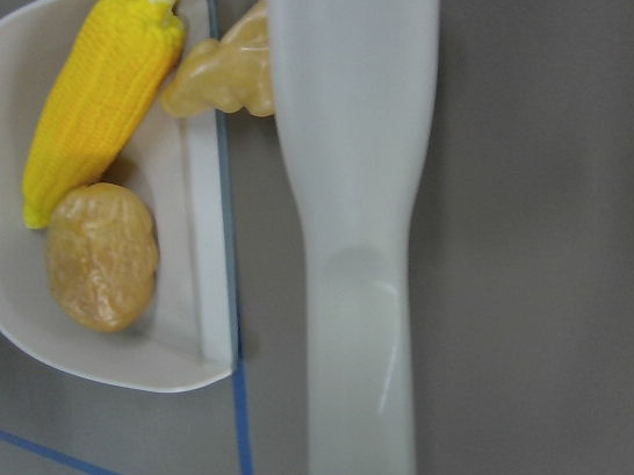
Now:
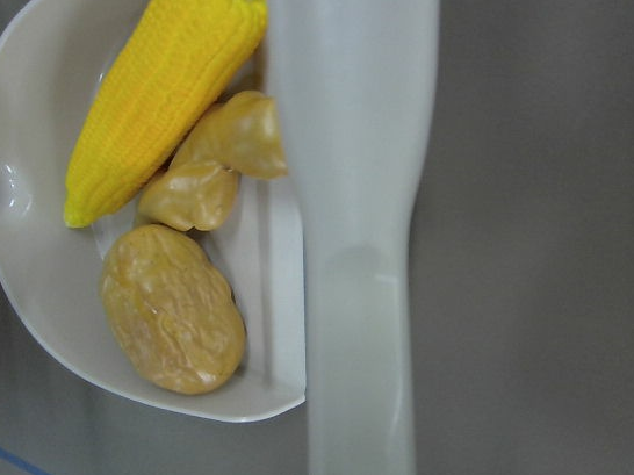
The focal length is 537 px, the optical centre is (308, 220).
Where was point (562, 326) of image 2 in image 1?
hidden
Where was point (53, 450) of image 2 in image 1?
[1, 405]
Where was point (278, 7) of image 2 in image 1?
moved
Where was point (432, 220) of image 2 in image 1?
[257, 123]
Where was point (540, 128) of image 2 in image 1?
hidden
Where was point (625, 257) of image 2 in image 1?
hidden
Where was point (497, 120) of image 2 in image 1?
hidden
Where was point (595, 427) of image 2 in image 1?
hidden
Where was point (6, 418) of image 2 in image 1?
out of view
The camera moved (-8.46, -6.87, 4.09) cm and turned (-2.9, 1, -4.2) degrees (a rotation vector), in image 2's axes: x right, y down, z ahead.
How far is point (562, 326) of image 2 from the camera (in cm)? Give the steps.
In image 1: hidden, so can't triangulate
Depth by eye ≈ 22.7 cm
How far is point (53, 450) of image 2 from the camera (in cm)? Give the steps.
In image 1: (1, 405)
Lens distortion: small
Without the rotation = (1, 405) rotated by (2.9, -1, 4.2) degrees = (-19, 354)
Parallax in y = 354 − 450 = -96 px
Pixels from centre = 354 − 220 = 134 px
Depth = (focal length × move down − pixels from centre × move ahead) ÷ parallax = (537 × (-6.87) − 134 × 4.09) ÷ (-96) = (-3689.19 − 548.06) ÷ (-96) = -4237.25 ÷ (-96) = 44.1 cm
